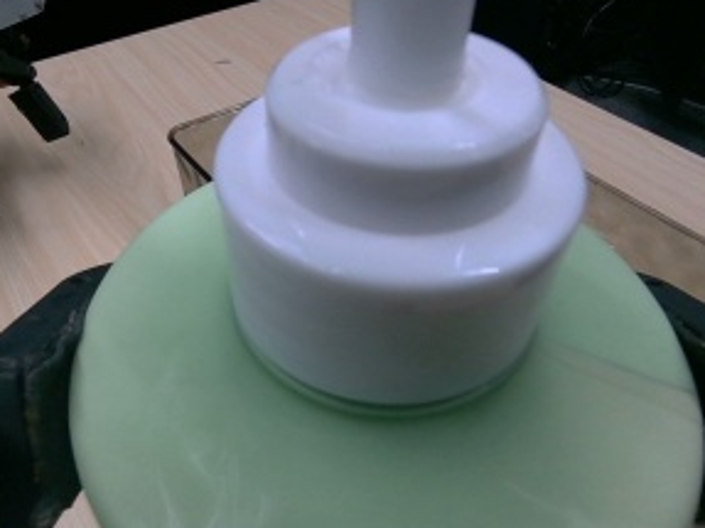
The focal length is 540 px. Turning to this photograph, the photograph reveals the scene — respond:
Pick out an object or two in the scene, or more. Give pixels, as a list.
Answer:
- bottle (381, 455)

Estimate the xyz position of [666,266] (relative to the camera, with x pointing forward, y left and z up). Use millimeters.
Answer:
(260, -146, -1)

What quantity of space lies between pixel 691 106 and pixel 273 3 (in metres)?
1.493

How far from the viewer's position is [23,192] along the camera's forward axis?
0.359 metres

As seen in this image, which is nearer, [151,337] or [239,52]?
[151,337]

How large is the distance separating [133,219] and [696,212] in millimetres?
379

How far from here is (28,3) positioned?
0.284 metres

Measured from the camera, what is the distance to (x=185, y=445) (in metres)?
0.054

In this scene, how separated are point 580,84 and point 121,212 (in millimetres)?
1672

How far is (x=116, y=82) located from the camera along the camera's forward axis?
46.6cm

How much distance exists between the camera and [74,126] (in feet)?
1.371

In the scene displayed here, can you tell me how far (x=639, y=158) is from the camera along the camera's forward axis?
419mm

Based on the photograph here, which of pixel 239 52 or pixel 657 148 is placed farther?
pixel 239 52

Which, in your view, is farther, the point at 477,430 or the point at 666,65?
the point at 666,65

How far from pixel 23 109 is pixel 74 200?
0.073m

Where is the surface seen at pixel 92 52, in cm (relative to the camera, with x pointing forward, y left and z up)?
(50.2, 25.6, 20.8)

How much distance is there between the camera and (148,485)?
0.051 metres

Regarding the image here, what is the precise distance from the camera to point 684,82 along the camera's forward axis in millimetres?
1569
